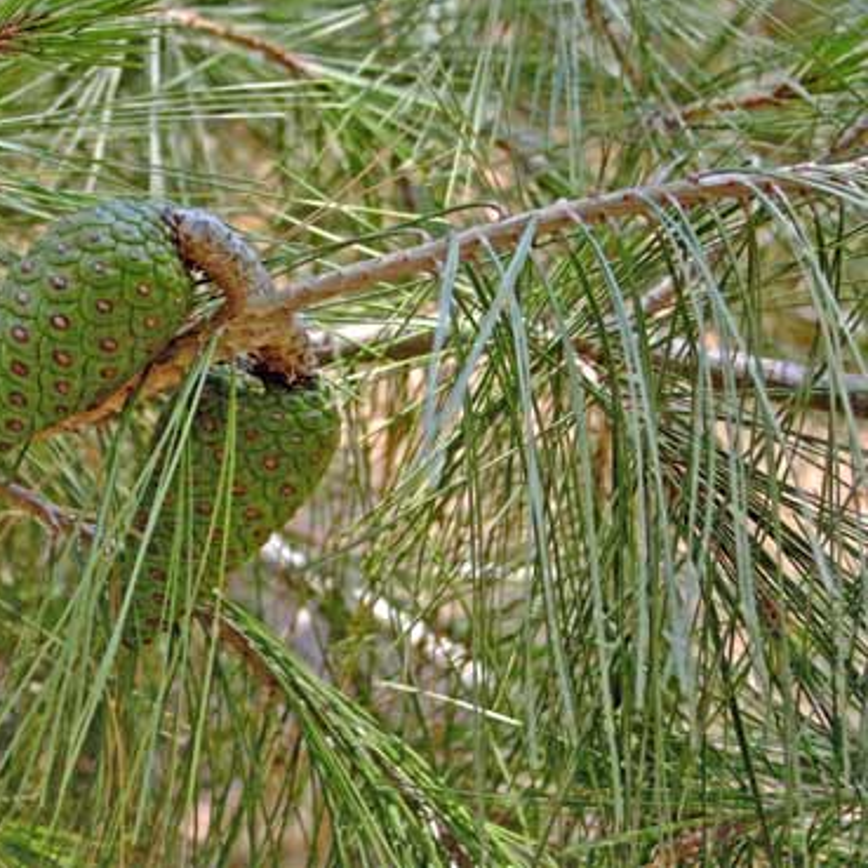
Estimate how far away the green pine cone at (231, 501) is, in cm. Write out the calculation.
Endpoints: (220, 364), (147, 638)
True size ≈ 6.5 cm
Apparent size = √((220 - 147)² + (638 - 364)²) = 284 px
Focal length ≈ 3640 px
Depth = focal length · true size / apparent size = 3640 · 6.5 / 284 = 83.3 cm
